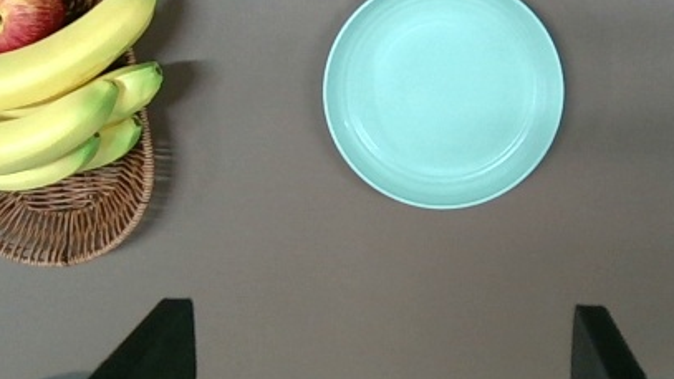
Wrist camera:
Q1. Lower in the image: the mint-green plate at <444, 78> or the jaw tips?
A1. the jaw tips

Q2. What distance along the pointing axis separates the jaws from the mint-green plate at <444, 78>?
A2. 15.4 in

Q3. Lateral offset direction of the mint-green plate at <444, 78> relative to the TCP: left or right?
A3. right

